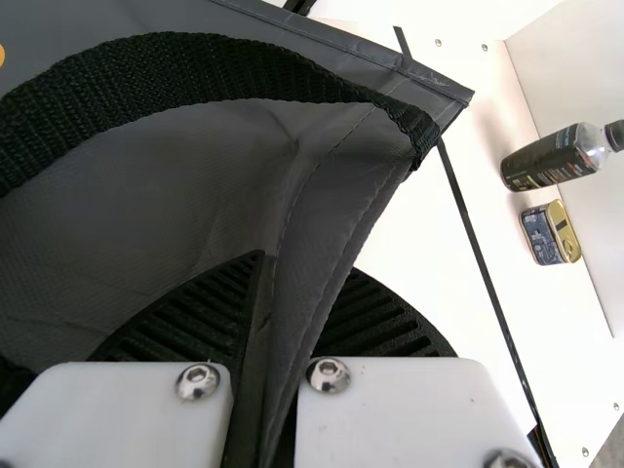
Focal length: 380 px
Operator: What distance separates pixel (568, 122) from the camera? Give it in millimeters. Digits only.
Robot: 666
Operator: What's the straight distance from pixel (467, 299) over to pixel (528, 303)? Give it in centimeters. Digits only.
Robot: 14.2
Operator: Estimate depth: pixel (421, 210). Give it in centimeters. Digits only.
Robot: 48.8
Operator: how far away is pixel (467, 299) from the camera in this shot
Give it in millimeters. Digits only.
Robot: 494
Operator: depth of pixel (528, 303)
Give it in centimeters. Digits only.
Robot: 56.4
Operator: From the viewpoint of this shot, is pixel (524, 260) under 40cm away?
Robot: no
